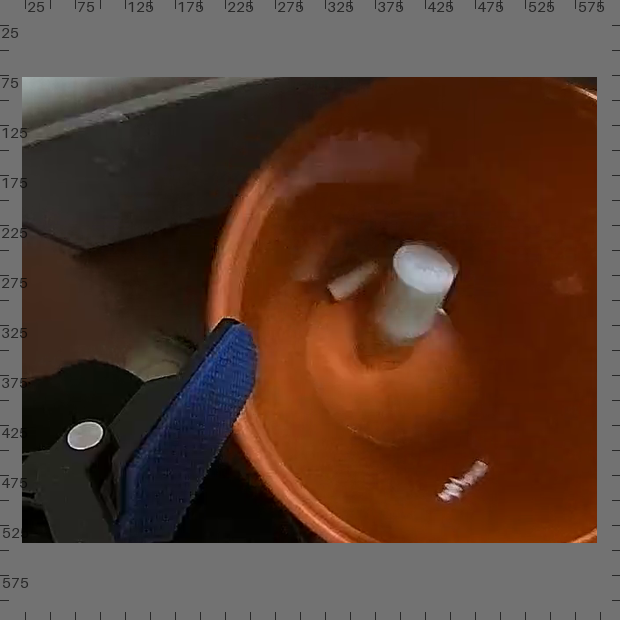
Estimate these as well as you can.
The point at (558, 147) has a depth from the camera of 24.9 cm.
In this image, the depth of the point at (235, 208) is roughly 21.4 cm.
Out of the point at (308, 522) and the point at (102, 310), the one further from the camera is the point at (102, 310).
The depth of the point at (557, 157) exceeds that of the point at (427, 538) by 3.5 cm.
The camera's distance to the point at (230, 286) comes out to 21.2 cm.
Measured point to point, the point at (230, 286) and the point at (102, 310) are 34.4 cm apart.
